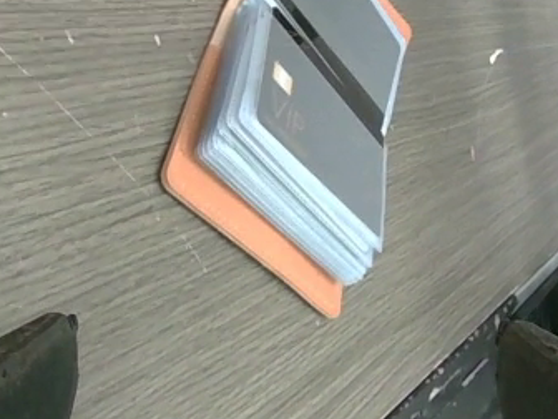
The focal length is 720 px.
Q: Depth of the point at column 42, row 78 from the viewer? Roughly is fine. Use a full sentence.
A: Looking through the camera, the point at column 42, row 78 is about 0.20 m away.
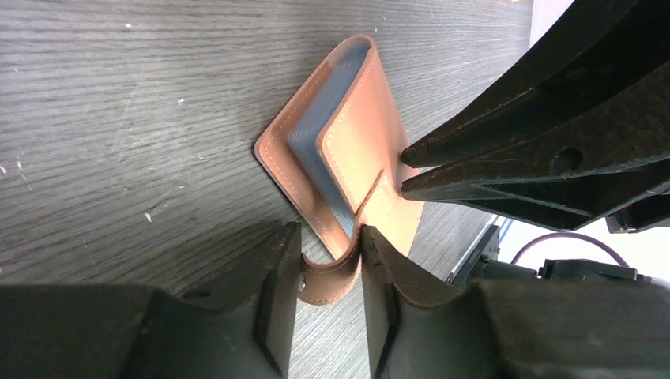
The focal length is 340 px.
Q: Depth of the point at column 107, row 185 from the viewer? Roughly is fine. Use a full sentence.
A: Looking through the camera, the point at column 107, row 185 is about 0.09 m away.
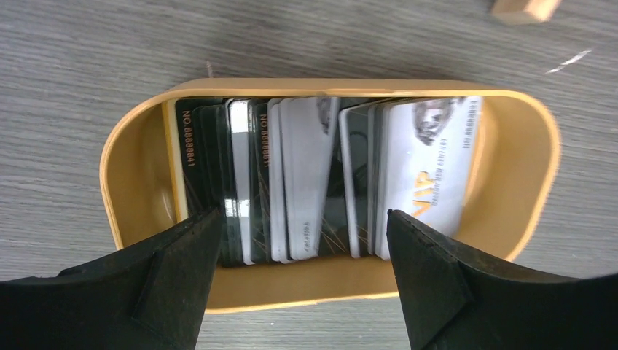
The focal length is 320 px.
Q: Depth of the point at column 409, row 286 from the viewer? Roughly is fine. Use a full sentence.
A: Looking through the camera, the point at column 409, row 286 is about 0.11 m away.
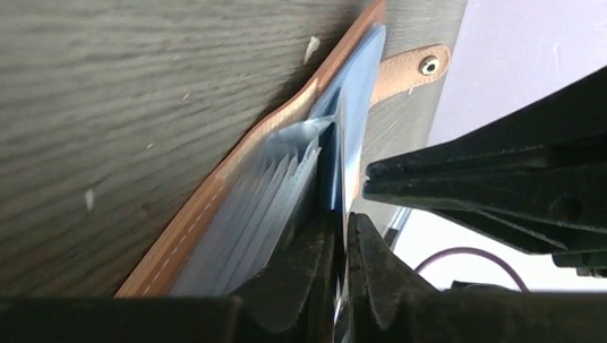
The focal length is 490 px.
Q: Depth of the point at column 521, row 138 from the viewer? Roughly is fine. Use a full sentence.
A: Looking through the camera, the point at column 521, row 138 is about 0.15 m away.
